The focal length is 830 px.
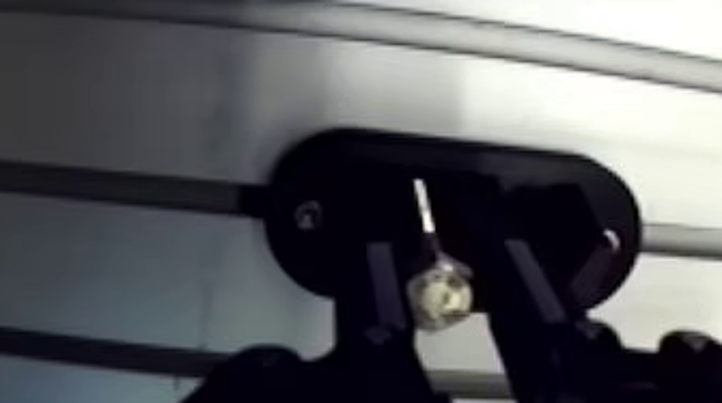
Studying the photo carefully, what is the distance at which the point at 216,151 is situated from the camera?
21.5 cm

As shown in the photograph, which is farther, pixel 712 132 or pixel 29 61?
pixel 712 132

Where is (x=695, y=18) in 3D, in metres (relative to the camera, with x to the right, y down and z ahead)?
(0.096, -0.052, 0.218)

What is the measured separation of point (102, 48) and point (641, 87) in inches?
5.79

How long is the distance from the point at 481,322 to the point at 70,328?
0.12 metres

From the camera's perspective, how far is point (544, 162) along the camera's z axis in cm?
21.8

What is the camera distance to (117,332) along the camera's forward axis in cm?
22.6

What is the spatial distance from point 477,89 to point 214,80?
2.73 inches

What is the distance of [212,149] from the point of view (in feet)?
0.70

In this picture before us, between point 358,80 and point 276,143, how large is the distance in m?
0.03

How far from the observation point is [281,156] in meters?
0.22

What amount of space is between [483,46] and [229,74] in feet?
0.23

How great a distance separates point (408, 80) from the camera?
0.22 m

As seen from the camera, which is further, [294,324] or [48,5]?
[294,324]

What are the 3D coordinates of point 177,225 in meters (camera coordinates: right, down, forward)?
(-0.049, 0.006, 0.220)

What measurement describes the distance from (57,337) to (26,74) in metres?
0.08

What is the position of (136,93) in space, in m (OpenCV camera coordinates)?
(-0.058, -0.028, 0.210)

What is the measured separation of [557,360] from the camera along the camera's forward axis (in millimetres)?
135

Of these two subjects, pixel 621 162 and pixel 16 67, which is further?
pixel 621 162

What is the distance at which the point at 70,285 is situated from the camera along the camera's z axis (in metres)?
0.22

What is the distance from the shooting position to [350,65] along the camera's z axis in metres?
0.21
